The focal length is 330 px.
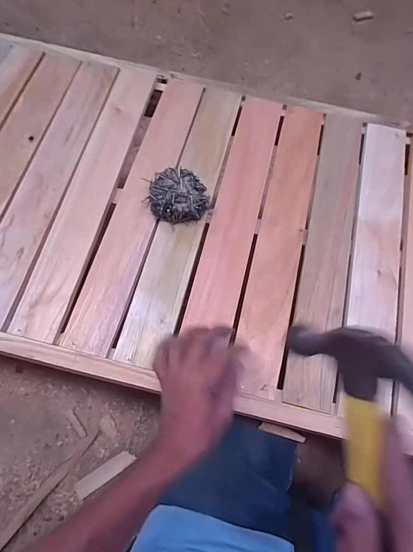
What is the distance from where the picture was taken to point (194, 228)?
1.720 ft

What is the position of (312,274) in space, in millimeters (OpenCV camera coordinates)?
(162, 0, 494)

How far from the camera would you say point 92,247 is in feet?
1.676

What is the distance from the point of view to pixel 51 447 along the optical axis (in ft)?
2.400

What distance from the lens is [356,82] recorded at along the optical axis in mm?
1174

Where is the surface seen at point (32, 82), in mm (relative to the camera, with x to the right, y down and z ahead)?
(-320, -351, 649)

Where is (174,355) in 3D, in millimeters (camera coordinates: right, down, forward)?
(-40, 101, 401)

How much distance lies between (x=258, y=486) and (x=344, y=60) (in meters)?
1.358

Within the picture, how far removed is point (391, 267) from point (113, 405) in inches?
26.06

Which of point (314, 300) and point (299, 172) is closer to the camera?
point (314, 300)

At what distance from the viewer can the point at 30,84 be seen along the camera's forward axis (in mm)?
647

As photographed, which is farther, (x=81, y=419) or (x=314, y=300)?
(x=81, y=419)

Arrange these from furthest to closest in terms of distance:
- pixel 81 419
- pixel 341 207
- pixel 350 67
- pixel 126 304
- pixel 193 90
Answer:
pixel 350 67 → pixel 81 419 → pixel 193 90 → pixel 341 207 → pixel 126 304

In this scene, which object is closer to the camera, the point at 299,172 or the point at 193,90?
the point at 299,172

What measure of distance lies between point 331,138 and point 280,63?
2.550 ft

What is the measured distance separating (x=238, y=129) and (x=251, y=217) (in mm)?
180

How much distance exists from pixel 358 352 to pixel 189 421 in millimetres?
200

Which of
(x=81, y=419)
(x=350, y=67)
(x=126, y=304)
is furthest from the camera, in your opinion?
(x=350, y=67)

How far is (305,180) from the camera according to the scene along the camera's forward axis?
1.854ft

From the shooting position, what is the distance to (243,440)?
495mm

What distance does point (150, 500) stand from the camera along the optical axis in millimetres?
317

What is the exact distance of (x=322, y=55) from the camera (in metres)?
1.212

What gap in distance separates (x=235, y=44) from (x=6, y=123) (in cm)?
92.1
